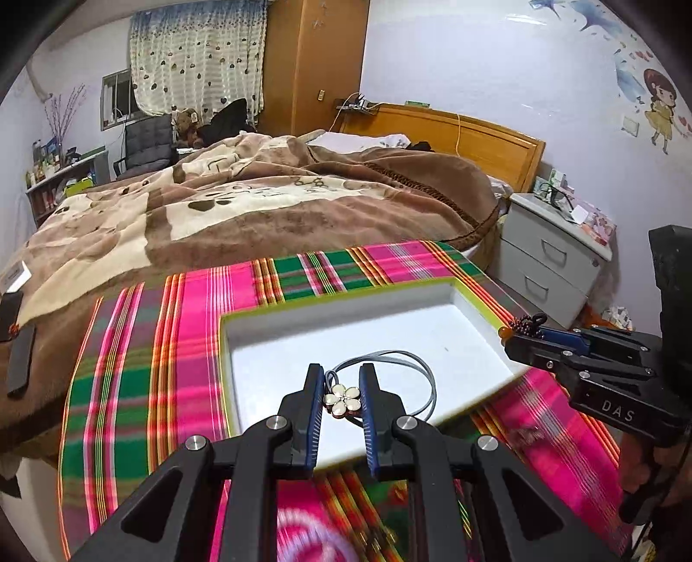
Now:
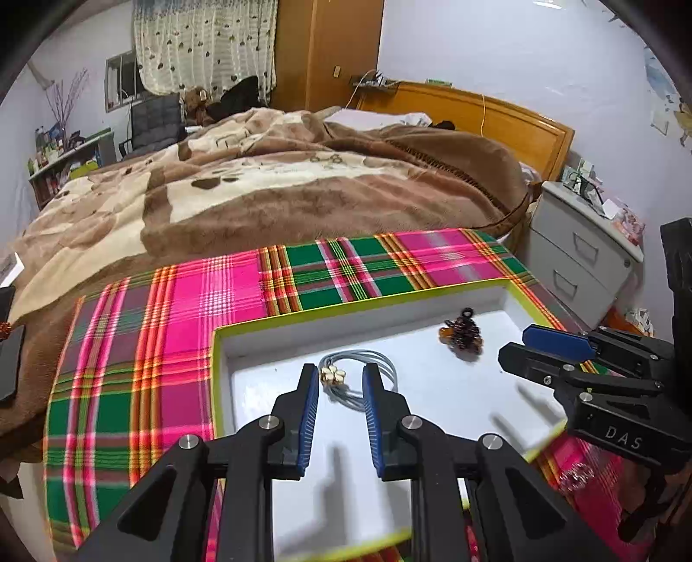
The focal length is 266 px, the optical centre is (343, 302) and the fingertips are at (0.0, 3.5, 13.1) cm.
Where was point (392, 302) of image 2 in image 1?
[356, 295]
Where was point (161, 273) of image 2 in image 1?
[172, 279]
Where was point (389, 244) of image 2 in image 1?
[357, 255]
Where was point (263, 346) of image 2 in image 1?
[257, 329]
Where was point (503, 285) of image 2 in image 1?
[450, 282]
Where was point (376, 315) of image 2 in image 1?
[344, 306]
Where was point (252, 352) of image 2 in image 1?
[248, 334]
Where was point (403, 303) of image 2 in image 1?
[364, 296]
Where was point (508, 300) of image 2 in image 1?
[456, 295]
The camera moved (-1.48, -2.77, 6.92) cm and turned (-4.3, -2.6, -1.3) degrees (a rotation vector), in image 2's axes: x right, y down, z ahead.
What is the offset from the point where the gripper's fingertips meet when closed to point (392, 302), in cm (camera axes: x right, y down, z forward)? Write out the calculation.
Match in image 1: (356, 295)
Lens distortion: small
With the camera's turn undone = (356, 295) rotated by (4.3, 2.6, 1.3) degrees = (369, 275)
Parallax in y = 275 - 302 = -27 px
Pixels from centre = 275 - 302 = -27 px
Depth = (focal length · move down - pixels from centre · move ahead) / parallax = (266 · (-2.77) - (-27) · 6.92) / (-27) = (-736.82 - (-186.84)) / (-27) = -549.98 / (-27) = 20.4 cm
Right of the camera = (x - centre x) · depth / focal length = (392 - 343) · 20.4 / 266 = 3.8 cm
Down from the camera = (y - centre y) · depth / focal length = (302 - 302) · 20.4 / 266 = 0.0 cm
From the fingertips = (right, down, depth) - fingertips = (3.8, 0.0, 20.4) - (0.0, 3.5, 13.1) = (3.8, -3.5, 7.3) cm
Between the fingers? no
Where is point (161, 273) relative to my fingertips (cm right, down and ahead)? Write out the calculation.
Match in image 1: (172, 279)
Lens distortion: noticeable, but triangulation still works here
With the camera's turn undone = (172, 279) rotated by (4.3, 2.6, 1.3) degrees = (188, 256)
Parallax in x = 188 - 161 = 27 px
Pixels from centre = 188 - 343 = -155 px
Depth = (focal length · move right - pixels from centre · move ahead) / parallax = (266 · (-1.48) - (-155) · 6.92) / 27 = (-393.68 - (-1072.6)) / 27 = 678.92 / 27 = 25.1 cm
Right of the camera ≈ -20.6 cm
Down from the camera ≈ -3.3 cm
From the fingertips = (right, down, depth) - fingertips = (-20.6, -3.3, 25.1) - (0.0, 3.5, 13.1) = (-20.6, -6.8, 12.0) cm
Between the fingers? no
